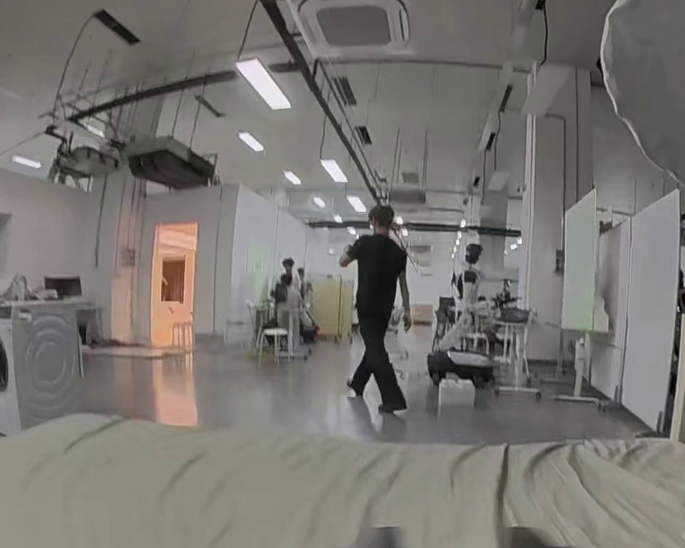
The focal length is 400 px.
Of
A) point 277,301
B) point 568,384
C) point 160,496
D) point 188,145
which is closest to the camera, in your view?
point 160,496

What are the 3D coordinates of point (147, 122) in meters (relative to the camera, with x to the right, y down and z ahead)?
(-3.953, -3.072, 7.267)

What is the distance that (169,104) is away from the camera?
23.602ft

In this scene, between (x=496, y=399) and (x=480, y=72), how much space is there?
17.913 ft

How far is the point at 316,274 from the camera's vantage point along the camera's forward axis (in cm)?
832.4

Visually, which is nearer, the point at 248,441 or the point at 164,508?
the point at 164,508

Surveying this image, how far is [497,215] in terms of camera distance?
24.747ft

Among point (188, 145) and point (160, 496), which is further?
point (188, 145)

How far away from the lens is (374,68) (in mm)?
6705

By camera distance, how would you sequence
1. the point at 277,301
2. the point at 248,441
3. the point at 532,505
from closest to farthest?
the point at 532,505 < the point at 248,441 < the point at 277,301

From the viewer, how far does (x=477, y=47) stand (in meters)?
5.54

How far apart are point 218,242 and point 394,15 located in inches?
213.08

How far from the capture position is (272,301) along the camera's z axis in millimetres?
6749

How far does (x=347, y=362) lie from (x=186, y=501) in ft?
16.59

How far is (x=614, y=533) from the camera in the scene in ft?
1.39

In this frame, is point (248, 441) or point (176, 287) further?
point (176, 287)

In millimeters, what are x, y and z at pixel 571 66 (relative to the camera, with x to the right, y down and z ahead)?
(3381, -3644, 5375)

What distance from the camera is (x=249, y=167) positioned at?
27.958 ft

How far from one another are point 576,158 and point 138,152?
7310 mm

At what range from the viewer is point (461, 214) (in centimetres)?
812.7

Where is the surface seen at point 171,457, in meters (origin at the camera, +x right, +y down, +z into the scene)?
(-0.424, 0.394, 0.835)

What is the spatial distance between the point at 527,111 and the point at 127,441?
5.33 metres

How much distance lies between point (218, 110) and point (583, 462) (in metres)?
8.39
